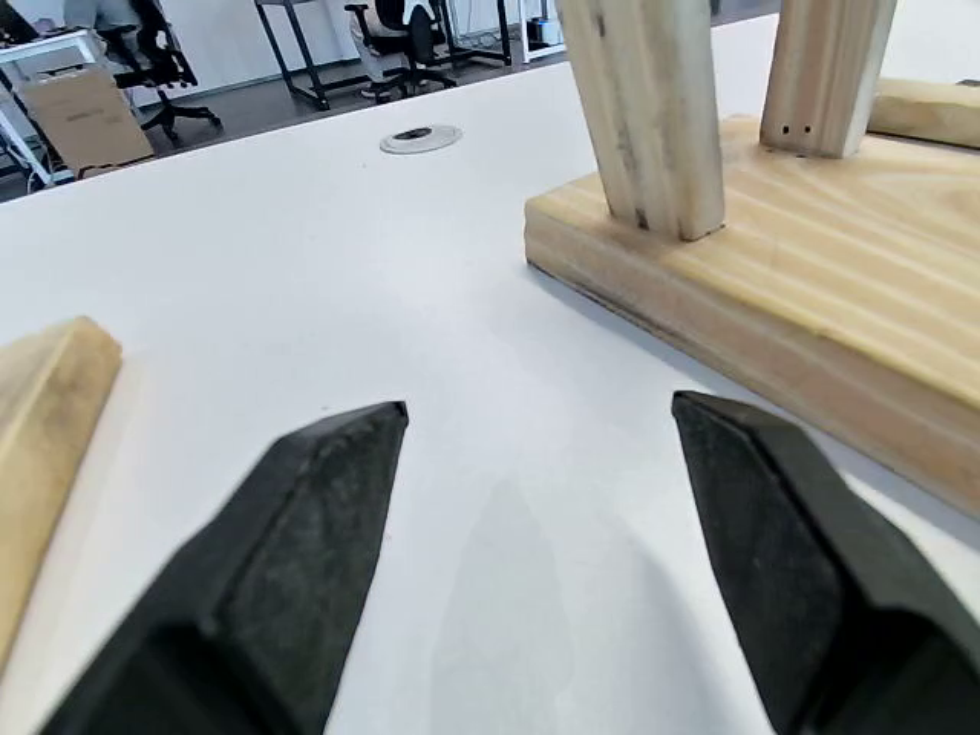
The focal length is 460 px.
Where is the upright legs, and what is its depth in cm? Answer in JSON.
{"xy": [643, 107], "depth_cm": 13.4}
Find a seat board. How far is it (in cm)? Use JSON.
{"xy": [797, 293], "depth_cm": 12.9}
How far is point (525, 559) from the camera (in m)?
0.11
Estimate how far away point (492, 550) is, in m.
0.12
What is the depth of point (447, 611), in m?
0.11
